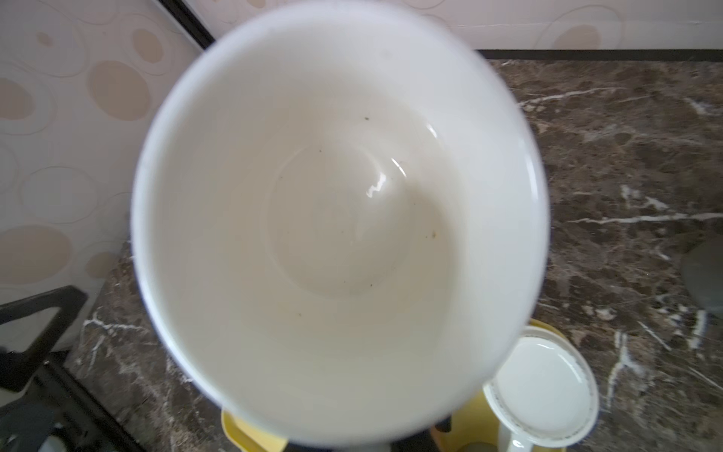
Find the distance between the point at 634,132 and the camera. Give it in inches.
12.1 inches.

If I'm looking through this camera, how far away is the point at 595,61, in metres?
0.345 metres.

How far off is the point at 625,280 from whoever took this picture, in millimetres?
270 millimetres.

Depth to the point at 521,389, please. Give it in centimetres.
20.5 centimetres.

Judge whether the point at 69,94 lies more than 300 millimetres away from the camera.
Yep.

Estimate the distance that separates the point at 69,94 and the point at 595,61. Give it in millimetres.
867 millimetres.

